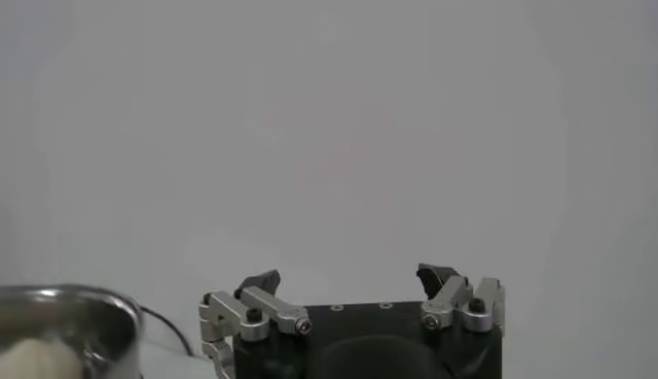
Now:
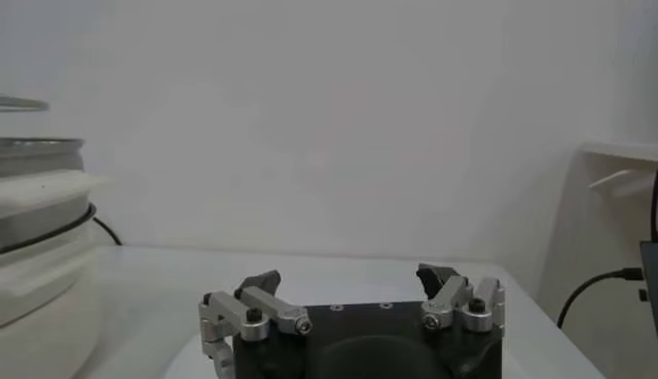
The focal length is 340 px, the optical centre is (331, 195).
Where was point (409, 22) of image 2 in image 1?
[560, 142]
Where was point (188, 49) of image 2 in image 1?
[279, 163]
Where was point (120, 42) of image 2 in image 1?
[212, 152]
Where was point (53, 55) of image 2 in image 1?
[153, 162]
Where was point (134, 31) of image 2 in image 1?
[226, 142]
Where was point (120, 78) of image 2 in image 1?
[209, 188]
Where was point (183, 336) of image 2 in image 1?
out of view
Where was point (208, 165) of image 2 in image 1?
[288, 289]
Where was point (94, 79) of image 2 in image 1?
[184, 187]
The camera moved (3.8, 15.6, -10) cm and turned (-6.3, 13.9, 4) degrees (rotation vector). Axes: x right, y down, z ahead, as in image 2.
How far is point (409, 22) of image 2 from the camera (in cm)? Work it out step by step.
Same point in image 1: (560, 142)
Lens distortion: small
Without the rotation = (560, 142) rotated by (6.3, -13.9, -4) degrees = (454, 100)
Disparity in y = 100 − 22 = 78 px
Pixels from centre = 100 − 195 = -95 px
Depth = (focal length × move down − pixels from centre × move ahead) ÷ disparity = (340 × 15.6 − (-95) × (-10)) ÷ 78 = (5304 − 950) ÷ 78 = 4354 ÷ 78 = 55.8 cm
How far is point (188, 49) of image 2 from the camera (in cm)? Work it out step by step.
Same point in image 1: (279, 163)
Lens distortion: small
Without the rotation = (279, 163) rotated by (6.3, -13.9, -4) degrees = (184, 128)
Disparity in y = 128 − 49 = 79 px
Pixels from centre = 128 − 195 = -67 px
Depth = (focal length × move down − pixels from centre × move ahead) ÷ disparity = (340 × 15.6 − (-67) × (-10)) ÷ 79 = (5304 − 670) ÷ 79 = 4634 ÷ 79 = 58.7 cm
